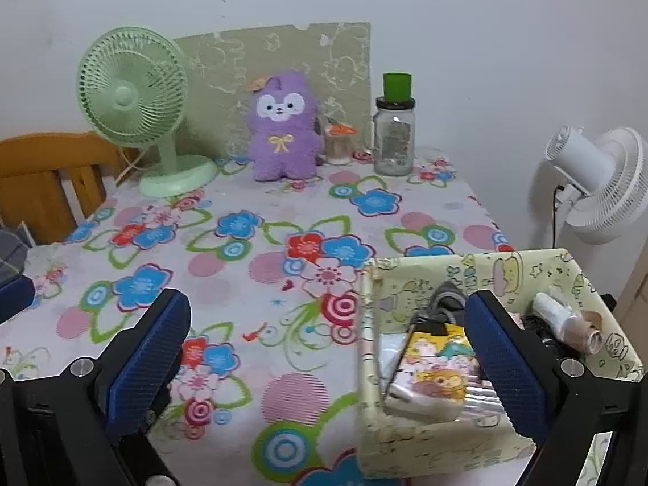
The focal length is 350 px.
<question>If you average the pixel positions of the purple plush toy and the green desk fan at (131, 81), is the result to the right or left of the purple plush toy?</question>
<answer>left</answer>
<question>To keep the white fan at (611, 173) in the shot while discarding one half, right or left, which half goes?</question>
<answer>left</answer>
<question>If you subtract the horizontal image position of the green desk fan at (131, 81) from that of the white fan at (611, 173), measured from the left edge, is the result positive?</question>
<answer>yes</answer>
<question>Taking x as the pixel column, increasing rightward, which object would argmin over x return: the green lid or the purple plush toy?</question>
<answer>the purple plush toy</answer>
